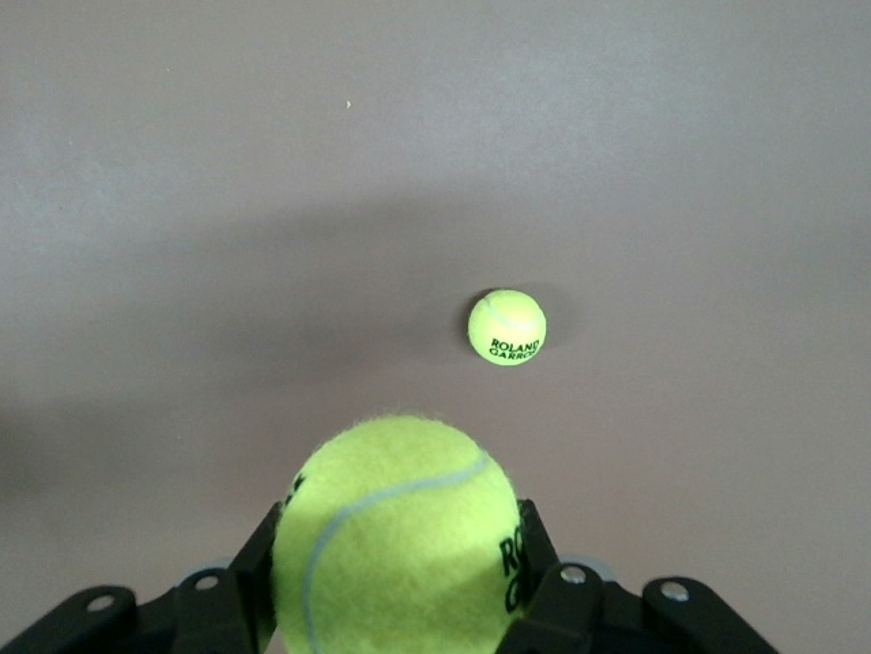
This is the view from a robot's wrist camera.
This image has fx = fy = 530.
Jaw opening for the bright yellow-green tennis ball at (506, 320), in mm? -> About 65 millimetres across.
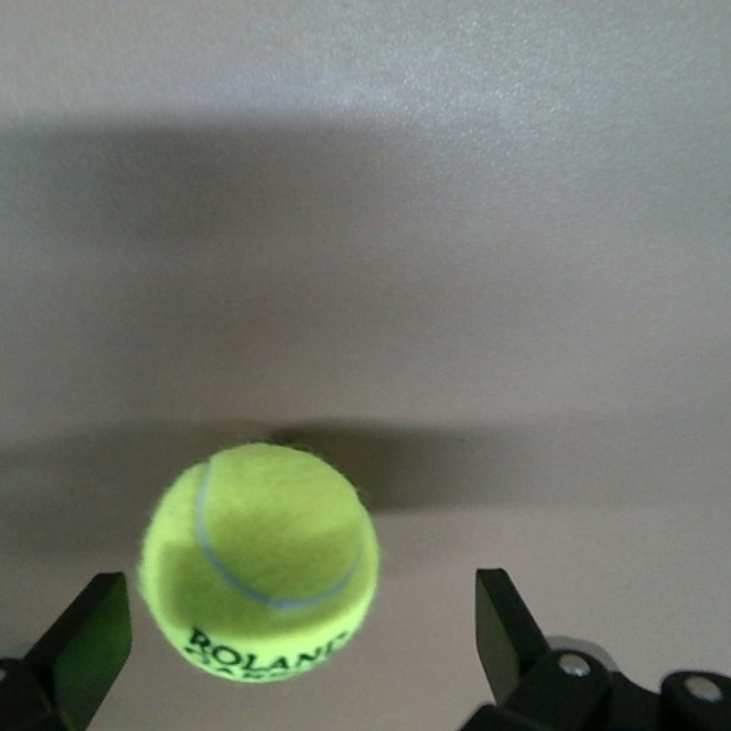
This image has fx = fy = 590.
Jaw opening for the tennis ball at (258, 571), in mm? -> About 61 millimetres across.
